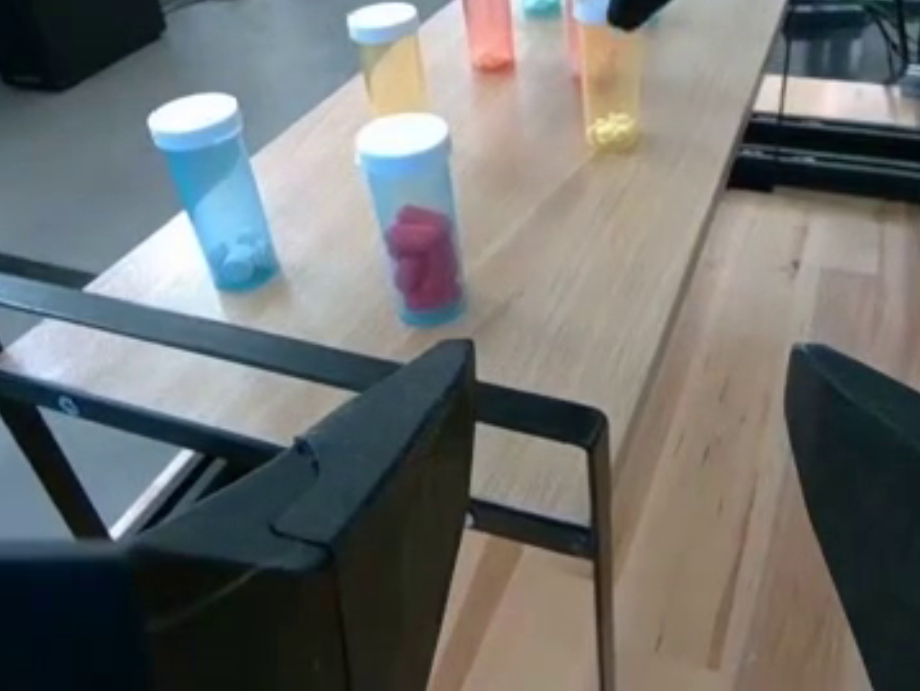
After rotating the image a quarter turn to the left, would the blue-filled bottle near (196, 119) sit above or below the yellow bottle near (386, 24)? below
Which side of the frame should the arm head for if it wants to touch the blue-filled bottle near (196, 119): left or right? left
